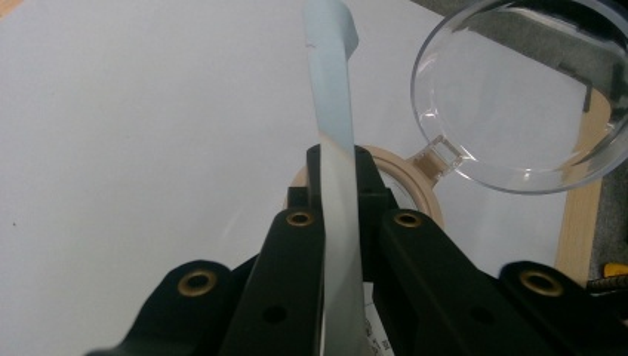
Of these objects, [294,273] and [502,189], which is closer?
[294,273]

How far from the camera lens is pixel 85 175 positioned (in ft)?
0.777

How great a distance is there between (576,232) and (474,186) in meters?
0.102

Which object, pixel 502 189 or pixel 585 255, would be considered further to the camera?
pixel 585 255

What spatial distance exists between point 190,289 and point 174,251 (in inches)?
7.33

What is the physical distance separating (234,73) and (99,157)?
127 millimetres

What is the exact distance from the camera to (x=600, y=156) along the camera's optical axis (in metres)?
0.113

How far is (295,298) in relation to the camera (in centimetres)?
5.6

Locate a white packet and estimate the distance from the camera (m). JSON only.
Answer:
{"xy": [333, 186], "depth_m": 0.087}

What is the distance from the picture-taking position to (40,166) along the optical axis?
0.235 metres

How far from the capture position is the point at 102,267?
218 millimetres

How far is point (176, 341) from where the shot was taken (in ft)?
0.161

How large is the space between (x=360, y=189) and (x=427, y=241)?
0.98 inches

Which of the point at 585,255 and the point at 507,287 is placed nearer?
the point at 507,287

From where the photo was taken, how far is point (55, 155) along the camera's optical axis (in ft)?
0.784

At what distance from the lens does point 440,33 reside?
4.90 inches

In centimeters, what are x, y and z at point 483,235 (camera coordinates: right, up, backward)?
(13.9, -4.6, -26.2)

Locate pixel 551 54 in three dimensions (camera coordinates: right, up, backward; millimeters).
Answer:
(252, 132, -338)
